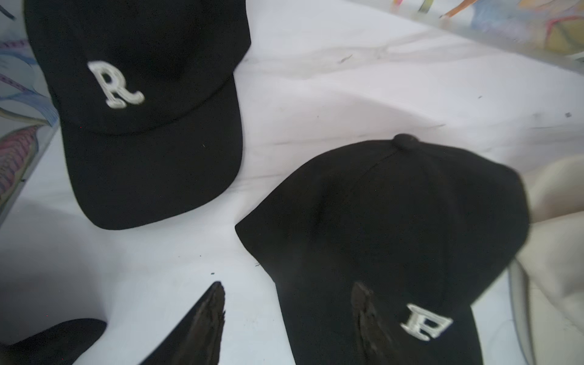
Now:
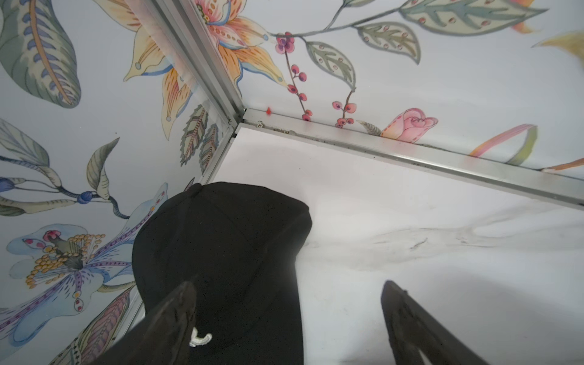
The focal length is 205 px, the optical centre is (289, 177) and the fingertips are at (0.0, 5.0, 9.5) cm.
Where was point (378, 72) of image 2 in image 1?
out of view
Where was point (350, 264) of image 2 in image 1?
[286, 75]
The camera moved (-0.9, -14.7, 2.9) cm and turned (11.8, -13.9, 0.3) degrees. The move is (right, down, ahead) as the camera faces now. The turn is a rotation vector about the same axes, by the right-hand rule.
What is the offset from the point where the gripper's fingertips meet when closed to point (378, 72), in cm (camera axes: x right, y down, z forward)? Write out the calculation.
Same point in image 1: out of view, so can't triangulate
Depth by eye ~ 21.8 cm
Right of the camera ~ 9.5 cm
Down from the camera ~ -10.5 cm
Offset = (right, down, depth) - fingertips = (9.5, -10.5, 21.8) - (0.0, 5.0, 9.5) = (9.5, -15.5, 12.3) cm
Would closing now pinch that exact spot? no
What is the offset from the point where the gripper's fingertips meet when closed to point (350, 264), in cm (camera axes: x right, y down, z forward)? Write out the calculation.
Same point in image 1: (286, 75)
Lens distortion: small, but non-square pixels can throw off triangulation
Depth by eye ~ 21.9 cm
Right of the camera ~ 6.6 cm
Down from the camera ~ 8.7 cm
Offset = (right, down, depth) - fingertips = (6.6, 8.7, 21.9) - (0.0, 5.0, 9.5) = (6.6, 3.7, 12.4) cm
Would closing now pinch that exact spot? no
